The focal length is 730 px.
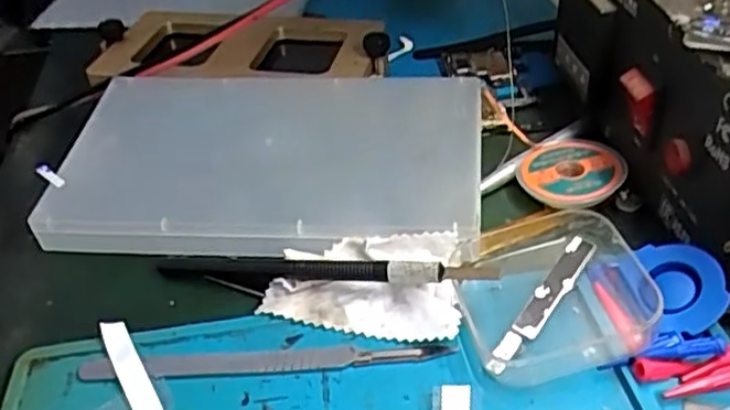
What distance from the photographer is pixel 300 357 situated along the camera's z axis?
256 mm

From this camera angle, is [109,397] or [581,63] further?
[581,63]

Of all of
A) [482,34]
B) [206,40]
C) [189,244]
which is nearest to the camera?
[189,244]

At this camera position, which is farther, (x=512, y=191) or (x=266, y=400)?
(x=512, y=191)

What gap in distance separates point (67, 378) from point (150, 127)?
129 mm

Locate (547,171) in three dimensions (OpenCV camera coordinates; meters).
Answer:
(0.079, -0.015, 0.315)

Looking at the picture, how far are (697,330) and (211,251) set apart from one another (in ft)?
0.60

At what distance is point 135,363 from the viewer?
26.3 cm

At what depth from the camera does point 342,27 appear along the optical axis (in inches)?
16.21

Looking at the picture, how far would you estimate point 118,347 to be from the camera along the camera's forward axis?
0.26 meters

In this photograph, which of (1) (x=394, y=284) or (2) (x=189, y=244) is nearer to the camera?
(1) (x=394, y=284)

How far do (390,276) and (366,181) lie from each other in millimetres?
59

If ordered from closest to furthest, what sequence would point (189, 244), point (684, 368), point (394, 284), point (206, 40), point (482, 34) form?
point (684, 368) < point (394, 284) < point (189, 244) < point (206, 40) < point (482, 34)

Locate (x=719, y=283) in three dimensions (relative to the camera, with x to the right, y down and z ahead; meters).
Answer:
(0.118, 0.026, 0.243)

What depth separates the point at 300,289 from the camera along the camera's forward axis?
278 millimetres

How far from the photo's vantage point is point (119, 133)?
339mm

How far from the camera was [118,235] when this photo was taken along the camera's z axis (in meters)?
0.30

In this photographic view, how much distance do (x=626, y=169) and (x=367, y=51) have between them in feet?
0.48

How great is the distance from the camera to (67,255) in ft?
1.02

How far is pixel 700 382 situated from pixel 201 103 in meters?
0.24

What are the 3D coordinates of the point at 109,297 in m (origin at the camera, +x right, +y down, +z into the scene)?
(-0.102, 0.037, 0.293)

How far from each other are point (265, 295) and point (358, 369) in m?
0.05

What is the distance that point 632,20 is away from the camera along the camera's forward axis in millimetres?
284
